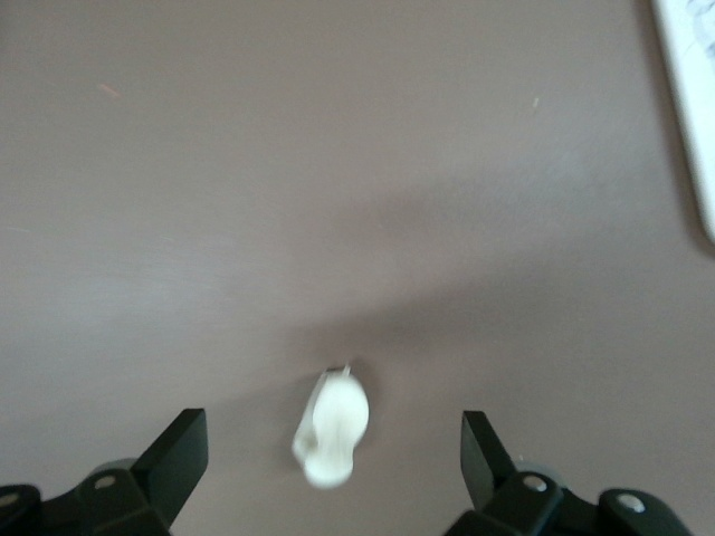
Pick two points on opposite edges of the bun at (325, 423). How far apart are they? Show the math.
Real size ≈ 4.2 cm
Edges: (302, 415), (362, 436)
Size in the image = sqrt((362 - 302)^2 + (436 - 415)^2) = 64 px
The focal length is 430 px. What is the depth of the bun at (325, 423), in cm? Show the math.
Distance from the camera = focal length * real size / size in the image = 430 * 4.2 / 64 = 28.2 cm
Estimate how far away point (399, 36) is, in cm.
28.1
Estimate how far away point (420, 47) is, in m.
0.282
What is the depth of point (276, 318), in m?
0.284
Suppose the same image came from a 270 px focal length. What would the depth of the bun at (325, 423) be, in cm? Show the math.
Distance from the camera = focal length * real size / size in the image = 270 * 4.2 / 64 = 17.7 cm
